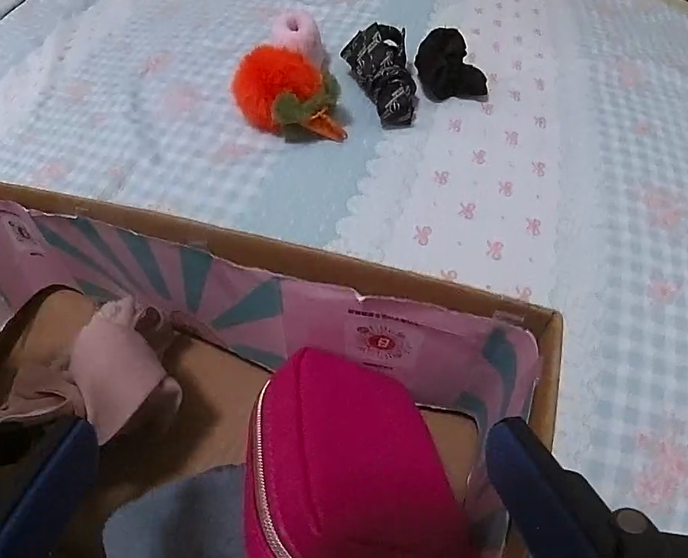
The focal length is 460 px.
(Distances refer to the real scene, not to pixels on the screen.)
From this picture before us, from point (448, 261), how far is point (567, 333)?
8.6 cm

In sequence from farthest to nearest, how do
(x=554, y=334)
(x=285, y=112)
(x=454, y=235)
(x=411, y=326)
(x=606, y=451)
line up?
(x=285, y=112) > (x=454, y=235) > (x=606, y=451) > (x=411, y=326) > (x=554, y=334)

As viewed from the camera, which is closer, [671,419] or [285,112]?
[671,419]

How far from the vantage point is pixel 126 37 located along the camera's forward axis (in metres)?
0.50

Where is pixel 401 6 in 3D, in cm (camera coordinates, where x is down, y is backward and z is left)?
(-32.6, -48.2, -7.8)

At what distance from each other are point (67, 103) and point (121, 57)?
9.4cm

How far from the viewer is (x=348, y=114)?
368mm

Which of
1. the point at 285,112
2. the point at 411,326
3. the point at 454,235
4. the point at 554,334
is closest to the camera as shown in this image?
the point at 554,334

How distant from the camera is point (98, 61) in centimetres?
46.8

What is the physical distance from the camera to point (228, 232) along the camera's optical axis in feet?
0.53

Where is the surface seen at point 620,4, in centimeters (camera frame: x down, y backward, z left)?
(-40.2, -50.2, -42.3)

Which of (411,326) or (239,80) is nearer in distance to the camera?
(411,326)

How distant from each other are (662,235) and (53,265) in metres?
0.42

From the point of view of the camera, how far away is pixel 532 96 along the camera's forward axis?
1.219ft

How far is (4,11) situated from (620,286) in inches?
46.52

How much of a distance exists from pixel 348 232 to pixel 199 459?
0.17m

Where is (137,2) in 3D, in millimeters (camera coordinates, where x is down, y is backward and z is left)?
(-441, -576, 309)

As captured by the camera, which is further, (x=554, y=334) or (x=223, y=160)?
(x=223, y=160)

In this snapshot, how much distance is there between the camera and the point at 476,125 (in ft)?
1.15

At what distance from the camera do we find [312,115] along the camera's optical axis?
1.098 ft

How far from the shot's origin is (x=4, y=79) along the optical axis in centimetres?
49.5

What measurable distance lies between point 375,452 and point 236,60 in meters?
0.42

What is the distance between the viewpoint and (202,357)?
0.24m
